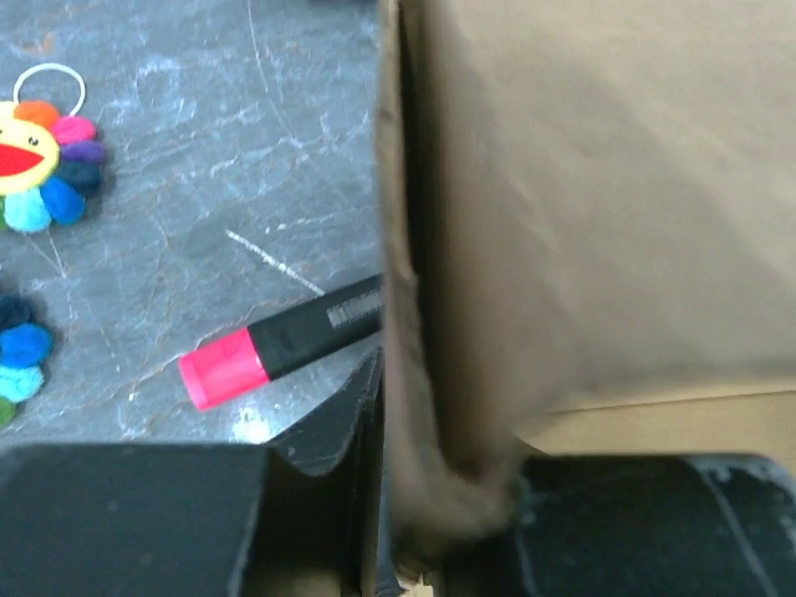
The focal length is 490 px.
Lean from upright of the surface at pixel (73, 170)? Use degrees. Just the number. 74
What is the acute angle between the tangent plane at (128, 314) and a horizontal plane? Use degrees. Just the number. 0
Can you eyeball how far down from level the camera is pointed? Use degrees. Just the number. 78
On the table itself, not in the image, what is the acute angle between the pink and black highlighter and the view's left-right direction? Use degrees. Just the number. 26
